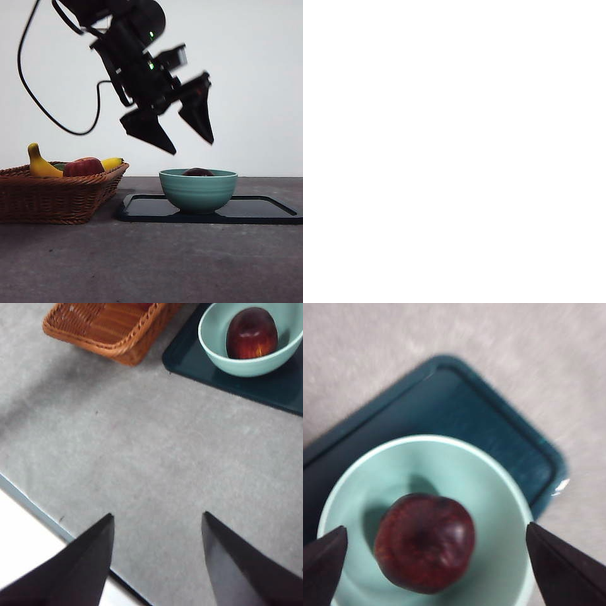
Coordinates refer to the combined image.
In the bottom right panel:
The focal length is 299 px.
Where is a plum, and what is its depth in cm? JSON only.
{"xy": [425, 542], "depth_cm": 17.5}
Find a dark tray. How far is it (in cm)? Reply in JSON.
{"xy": [486, 423], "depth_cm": 27.4}
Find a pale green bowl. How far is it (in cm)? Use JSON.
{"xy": [494, 493], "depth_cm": 20.8}
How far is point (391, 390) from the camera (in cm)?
26.5
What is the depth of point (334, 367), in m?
0.264
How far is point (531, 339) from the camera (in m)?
0.326
